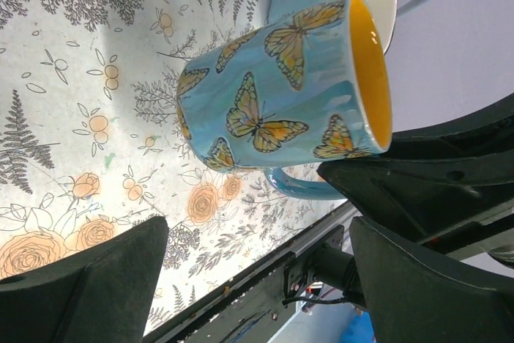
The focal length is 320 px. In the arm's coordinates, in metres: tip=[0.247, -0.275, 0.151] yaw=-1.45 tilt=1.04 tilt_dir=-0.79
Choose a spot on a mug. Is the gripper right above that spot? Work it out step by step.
Mug: pixel (283, 98)
Going straight down, the gripper lands at: (107, 169)
Error right in the picture ≈ 0.026 m
Error up in the picture ≈ 0.053 m
Picture right, in the arm's axes = (cos(yaw), sin(yaw)) = (cos(-1.45), sin(-1.45)) = (0.121, -0.993)
Picture up, in the arm's axes = (-sin(yaw), cos(yaw)) = (0.993, 0.121)
Move = error right × picture right + error up × picture up = 0.026 × (0.121, -0.993) + 0.053 × (0.993, 0.121) = (0.056, -0.019) m
New position = tip + move = (0.247, -0.275) + (0.056, -0.019) = (0.303, -0.294) m
Length of the move = √(0.056² + (-0.019)²) = 0.059 m
Lined up (within 0.02 m)? 0.059 ≥ 0.02, so no
